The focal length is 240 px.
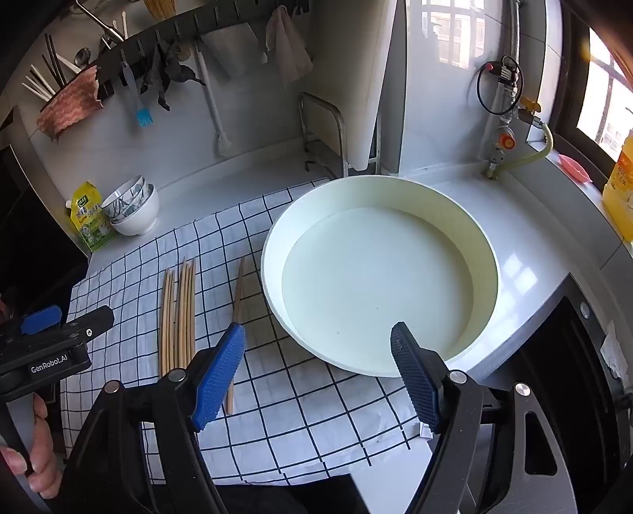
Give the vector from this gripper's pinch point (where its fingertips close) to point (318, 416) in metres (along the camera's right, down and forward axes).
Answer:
(0.000, 0.127, 0.105)

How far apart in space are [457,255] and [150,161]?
65.5 centimetres

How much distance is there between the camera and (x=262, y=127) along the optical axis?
0.493 m

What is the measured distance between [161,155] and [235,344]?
559mm

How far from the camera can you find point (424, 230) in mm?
347

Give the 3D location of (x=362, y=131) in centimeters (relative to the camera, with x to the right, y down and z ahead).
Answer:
(6.7, -20.9, 32.1)

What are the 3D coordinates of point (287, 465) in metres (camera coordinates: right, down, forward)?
(-0.033, 0.214, 0.200)

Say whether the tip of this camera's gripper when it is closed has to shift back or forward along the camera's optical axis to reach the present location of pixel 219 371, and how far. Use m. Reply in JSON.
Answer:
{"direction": "back", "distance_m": 0.047}

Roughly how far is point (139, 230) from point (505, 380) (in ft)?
2.373

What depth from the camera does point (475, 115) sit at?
13.66 inches

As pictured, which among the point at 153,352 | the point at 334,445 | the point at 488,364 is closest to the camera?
the point at 334,445

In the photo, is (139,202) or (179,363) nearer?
(179,363)

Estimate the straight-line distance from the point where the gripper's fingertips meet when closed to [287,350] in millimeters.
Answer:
175

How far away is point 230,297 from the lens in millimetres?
340

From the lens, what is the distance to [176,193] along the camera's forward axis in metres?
0.516

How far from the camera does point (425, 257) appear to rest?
0.319 metres

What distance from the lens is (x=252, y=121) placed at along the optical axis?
47.1 centimetres

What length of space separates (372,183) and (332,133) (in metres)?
0.129

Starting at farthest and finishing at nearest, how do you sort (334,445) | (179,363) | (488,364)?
(179,363)
(488,364)
(334,445)

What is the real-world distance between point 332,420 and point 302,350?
94 millimetres

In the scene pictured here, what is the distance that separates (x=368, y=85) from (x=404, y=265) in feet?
0.860

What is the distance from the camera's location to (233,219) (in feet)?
1.364

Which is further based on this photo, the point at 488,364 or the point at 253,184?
the point at 253,184

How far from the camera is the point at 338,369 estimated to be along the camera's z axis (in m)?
0.267

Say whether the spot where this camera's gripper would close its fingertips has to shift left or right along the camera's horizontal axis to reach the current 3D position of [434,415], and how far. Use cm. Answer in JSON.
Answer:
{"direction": "right", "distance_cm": 3.6}

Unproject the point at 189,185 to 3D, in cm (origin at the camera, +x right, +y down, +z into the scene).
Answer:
(-31.8, -20.9, 51.9)
